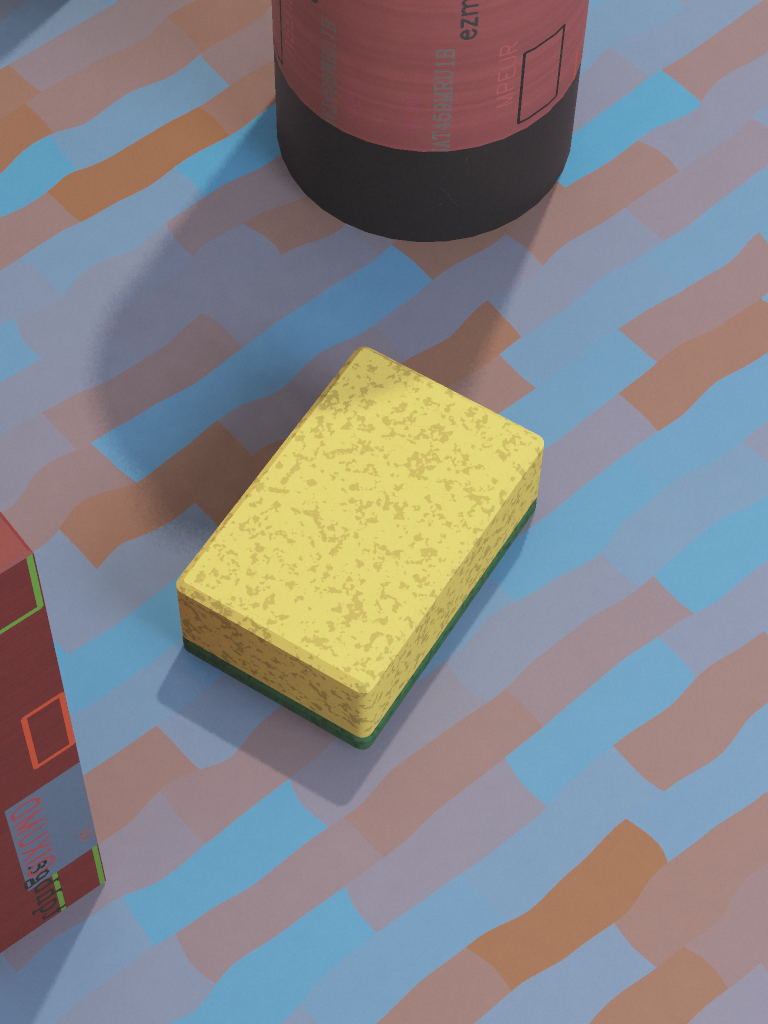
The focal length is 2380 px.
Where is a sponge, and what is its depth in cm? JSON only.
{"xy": [360, 546], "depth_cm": 59.2}
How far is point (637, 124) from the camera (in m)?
0.71
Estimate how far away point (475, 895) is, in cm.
58.0
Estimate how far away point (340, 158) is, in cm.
66.4
